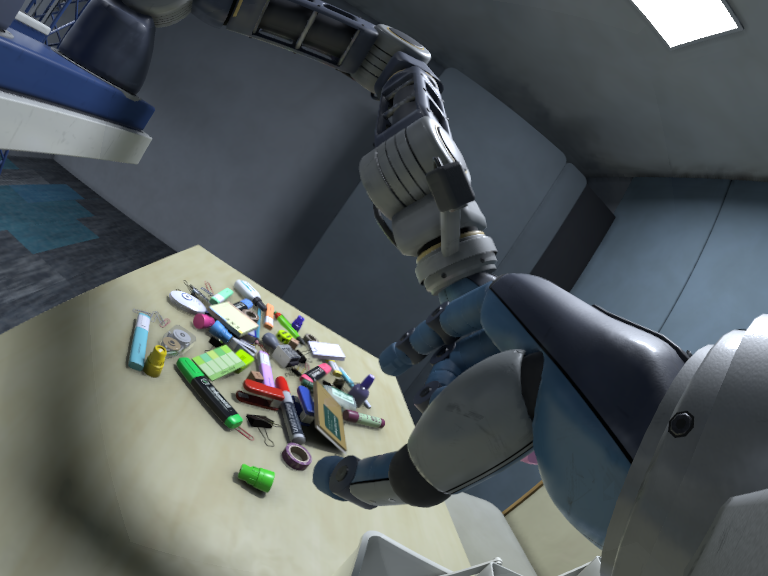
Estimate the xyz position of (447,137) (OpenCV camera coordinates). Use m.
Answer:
(0.051, -0.121, 0.282)

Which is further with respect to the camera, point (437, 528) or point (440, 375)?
point (437, 528)

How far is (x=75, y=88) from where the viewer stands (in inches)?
9.80

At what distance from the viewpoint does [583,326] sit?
71 millimetres

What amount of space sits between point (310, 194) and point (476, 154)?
1.377m

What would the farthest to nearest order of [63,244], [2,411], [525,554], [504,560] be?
1. [63,244]
2. [525,554]
3. [504,560]
4. [2,411]

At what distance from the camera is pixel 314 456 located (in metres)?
0.459

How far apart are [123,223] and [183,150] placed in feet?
2.477

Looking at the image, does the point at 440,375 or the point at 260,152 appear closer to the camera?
the point at 440,375

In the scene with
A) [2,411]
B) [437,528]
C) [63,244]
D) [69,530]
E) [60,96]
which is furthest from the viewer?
[63,244]

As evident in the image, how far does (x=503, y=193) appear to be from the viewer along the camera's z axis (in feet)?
6.604

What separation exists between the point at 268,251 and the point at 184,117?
1330mm

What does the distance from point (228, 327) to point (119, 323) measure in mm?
201

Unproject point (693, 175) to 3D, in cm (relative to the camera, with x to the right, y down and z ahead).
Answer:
(189.7, -69.0, 167.8)

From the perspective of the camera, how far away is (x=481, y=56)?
222.7cm

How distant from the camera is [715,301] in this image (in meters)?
1.250

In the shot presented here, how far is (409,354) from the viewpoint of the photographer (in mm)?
163

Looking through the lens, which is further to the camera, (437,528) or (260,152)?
(260,152)

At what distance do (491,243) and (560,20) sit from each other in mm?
1939

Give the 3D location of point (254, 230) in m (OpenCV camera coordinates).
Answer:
(-1.020, -0.453, 2.814)

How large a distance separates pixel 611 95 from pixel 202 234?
9.977ft

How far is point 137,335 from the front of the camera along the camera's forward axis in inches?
15.88

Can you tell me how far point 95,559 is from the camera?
6.14 inches
